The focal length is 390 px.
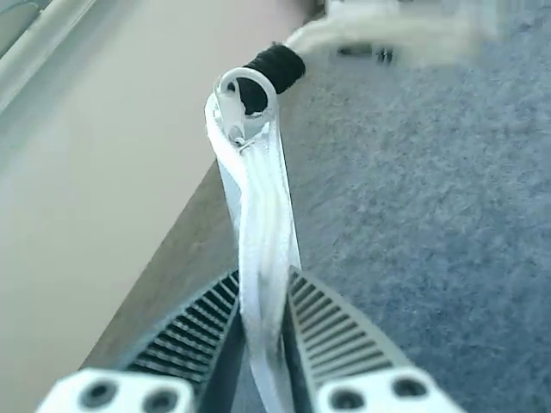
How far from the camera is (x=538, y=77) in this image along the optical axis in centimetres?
29.8

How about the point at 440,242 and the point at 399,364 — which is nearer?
the point at 399,364

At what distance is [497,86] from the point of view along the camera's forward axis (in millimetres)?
317

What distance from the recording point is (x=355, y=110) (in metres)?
0.421

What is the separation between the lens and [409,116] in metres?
0.361

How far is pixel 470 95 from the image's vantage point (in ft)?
1.082

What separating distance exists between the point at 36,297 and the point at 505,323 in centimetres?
52.4

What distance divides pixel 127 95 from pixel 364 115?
0.314m

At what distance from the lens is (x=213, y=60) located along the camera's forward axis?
573mm

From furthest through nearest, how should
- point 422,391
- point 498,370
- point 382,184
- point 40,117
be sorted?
point 40,117 → point 382,184 → point 498,370 → point 422,391

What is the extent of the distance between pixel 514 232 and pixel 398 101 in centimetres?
18.6

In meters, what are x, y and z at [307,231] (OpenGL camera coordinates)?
(0.034, -0.025, -0.361)

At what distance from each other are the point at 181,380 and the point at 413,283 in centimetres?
22.5

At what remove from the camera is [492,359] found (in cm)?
21.6

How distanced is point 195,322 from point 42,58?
479mm

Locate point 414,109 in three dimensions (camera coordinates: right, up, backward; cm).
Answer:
(13.4, 9.0, -36.4)

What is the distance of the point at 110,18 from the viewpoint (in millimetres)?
486

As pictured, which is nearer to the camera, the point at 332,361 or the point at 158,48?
the point at 332,361

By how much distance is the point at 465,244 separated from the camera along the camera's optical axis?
261 mm

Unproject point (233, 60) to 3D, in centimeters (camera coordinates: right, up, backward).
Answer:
(-5.7, 22.0, -59.0)

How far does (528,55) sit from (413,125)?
102 mm

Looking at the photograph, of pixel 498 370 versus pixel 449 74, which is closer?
pixel 498 370

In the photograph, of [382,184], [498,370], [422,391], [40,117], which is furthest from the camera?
[40,117]
